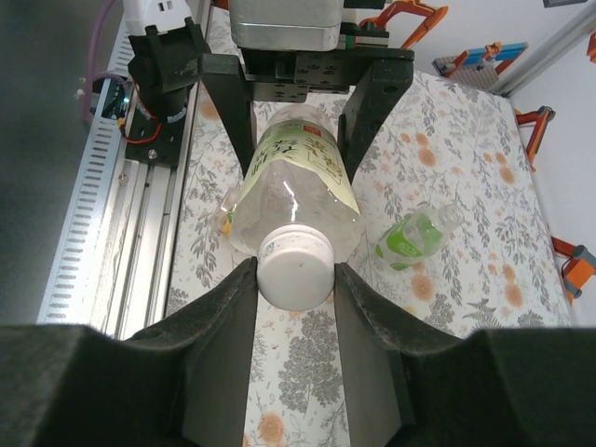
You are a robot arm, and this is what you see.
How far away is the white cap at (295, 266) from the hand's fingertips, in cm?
0.8 cm
